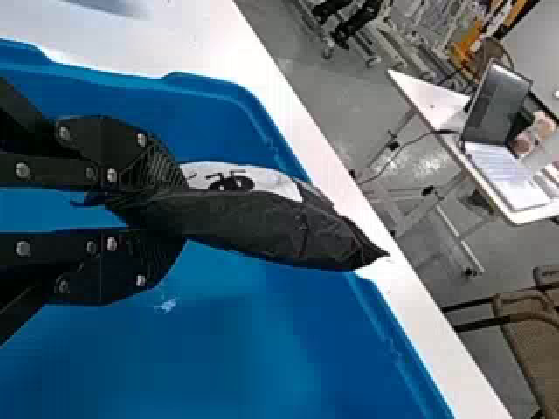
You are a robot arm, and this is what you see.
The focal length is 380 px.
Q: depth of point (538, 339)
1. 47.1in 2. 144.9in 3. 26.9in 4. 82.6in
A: 1
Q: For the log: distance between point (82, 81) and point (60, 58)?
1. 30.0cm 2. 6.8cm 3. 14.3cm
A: 3
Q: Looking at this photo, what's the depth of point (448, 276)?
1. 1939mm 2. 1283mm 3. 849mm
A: 1
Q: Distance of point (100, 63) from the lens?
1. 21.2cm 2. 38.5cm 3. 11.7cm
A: 2
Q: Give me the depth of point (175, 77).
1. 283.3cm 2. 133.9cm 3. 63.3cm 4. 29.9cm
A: 4
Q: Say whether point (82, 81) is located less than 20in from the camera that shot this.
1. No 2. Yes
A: 2
